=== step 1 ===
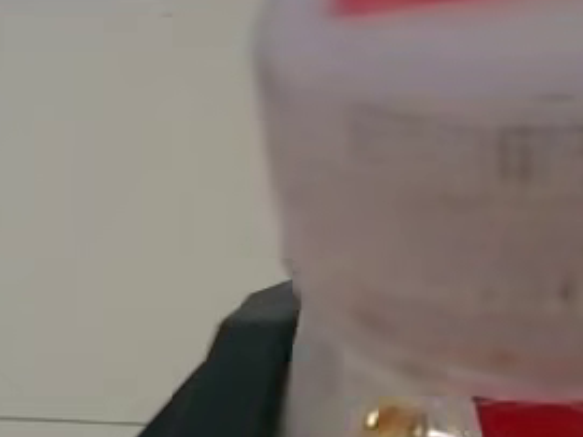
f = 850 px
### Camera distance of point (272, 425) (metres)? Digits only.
0.070

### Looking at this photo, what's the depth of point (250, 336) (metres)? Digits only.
0.077

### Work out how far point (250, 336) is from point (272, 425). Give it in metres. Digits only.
0.010

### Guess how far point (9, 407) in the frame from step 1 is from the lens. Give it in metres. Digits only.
0.280

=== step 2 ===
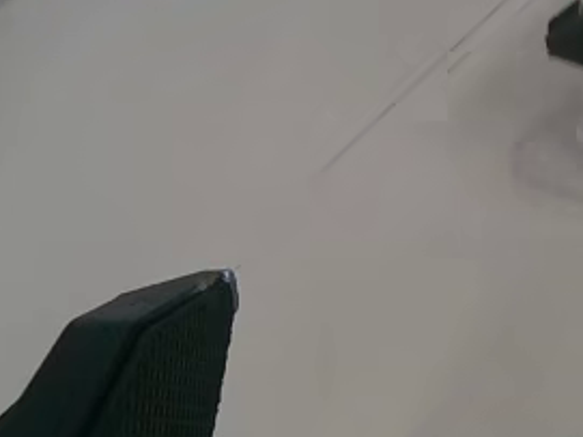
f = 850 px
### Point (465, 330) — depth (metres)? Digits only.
0.257

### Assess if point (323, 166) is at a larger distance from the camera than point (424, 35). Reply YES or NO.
NO

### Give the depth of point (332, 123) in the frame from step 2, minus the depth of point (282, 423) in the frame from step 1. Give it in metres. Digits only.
0.301

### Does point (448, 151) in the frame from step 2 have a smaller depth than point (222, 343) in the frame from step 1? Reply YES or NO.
NO

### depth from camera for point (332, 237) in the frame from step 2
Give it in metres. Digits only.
0.311

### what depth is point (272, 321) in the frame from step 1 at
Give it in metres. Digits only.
0.078

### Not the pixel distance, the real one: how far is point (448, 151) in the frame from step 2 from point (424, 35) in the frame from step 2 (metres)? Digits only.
0.100

